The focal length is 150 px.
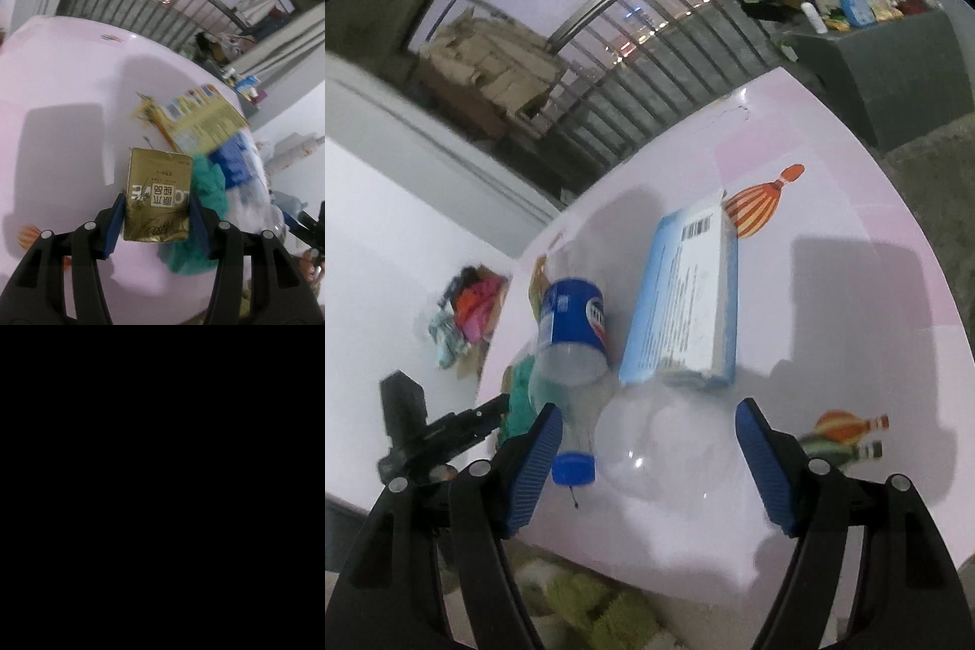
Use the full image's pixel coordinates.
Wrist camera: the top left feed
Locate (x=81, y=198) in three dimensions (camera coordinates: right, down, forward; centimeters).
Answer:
(-6.5, 2.9, 10.9)

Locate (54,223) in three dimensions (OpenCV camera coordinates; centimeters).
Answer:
(-8.0, 4.6, 8.7)

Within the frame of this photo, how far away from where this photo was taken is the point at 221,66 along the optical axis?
1.19 meters

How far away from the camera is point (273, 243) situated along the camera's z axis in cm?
5.7

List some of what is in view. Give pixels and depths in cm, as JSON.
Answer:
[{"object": "teal cloth", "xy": [208, 193], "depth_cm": 13.3}, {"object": "small gold carton", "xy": [158, 190], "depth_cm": 11.5}, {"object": "pink table", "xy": [57, 125], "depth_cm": 11.9}, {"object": "blurred blue bottle", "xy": [230, 163], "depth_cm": 16.2}]

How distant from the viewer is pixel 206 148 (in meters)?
0.17

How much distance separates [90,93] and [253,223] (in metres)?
0.31

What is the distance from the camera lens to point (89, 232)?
0.07m

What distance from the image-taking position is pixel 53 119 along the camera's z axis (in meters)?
0.12

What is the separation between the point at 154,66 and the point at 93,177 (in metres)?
0.26

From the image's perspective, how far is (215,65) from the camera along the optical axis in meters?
0.97

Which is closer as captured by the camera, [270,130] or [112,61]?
[112,61]

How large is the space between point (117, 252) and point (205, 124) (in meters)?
0.16

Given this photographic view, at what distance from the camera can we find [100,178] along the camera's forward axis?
125 millimetres

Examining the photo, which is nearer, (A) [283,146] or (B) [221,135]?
(B) [221,135]

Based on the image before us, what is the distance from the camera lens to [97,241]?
0.07 m

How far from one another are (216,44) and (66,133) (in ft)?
5.63

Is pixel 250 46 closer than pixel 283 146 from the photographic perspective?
Yes
